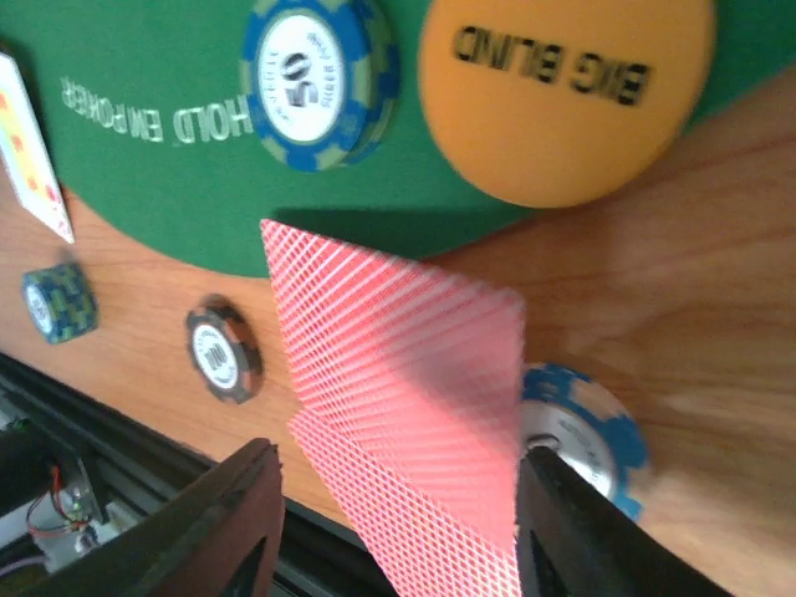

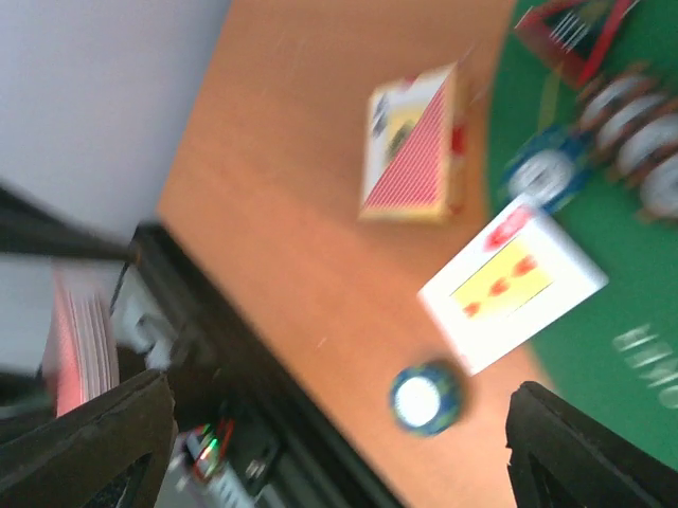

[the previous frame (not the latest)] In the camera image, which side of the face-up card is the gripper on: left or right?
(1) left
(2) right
2
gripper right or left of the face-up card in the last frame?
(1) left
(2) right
1
